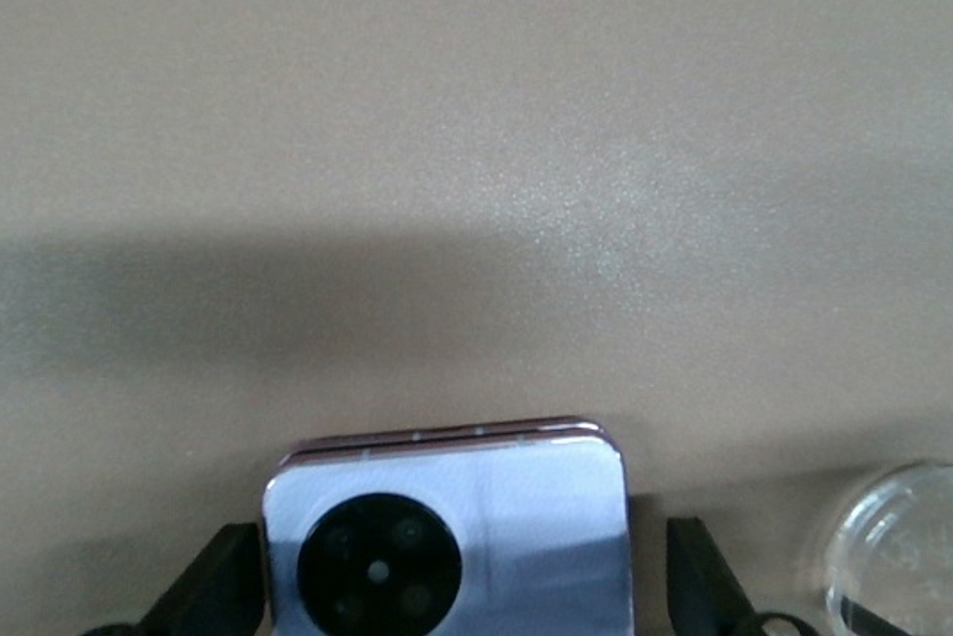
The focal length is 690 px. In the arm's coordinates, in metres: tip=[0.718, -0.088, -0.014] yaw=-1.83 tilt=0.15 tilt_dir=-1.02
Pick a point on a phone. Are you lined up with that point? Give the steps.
Phone: pixel (469, 567)
Spot straight below the gripper: (464, 533)
Offset right in the picture ≈ 0.000 m
Offset up in the picture ≈ 0.002 m
Picture right, in the arm's axes = (cos(yaw), sin(yaw)) = (cos(-1.83), sin(-1.83)) = (-0.256, -0.967)
Picture up, in the arm's axes = (-sin(yaw), cos(yaw)) = (0.967, -0.256)
Move = offset right × picture right + offset up × picture up = 0.000 × (-0.256, -0.967) + 0.002 × (0.967, -0.256) = (0.002, -0.001) m
New position = tip + move = (0.718, -0.088) + (0.002, -0.001) = (0.720, -0.089) m
Length of the move = √(0.002² + (-0.001)²) = 0.002 m
Lined up (within 0.02 m)? 0.002 < 0.02, so yes
